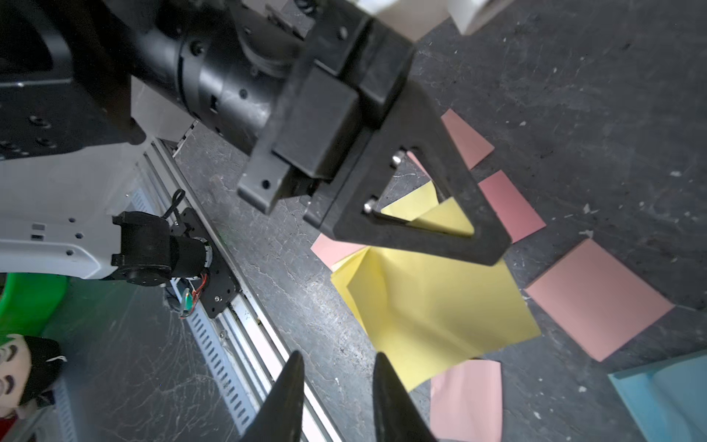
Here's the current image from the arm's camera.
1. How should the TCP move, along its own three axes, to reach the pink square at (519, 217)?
right: 0.20 m, then down: 0.03 m, then forward: 0.19 m
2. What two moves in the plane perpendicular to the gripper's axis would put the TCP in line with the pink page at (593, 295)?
right: 0.25 m, then down: 0.08 m
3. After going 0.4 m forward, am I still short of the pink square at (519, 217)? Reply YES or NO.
NO
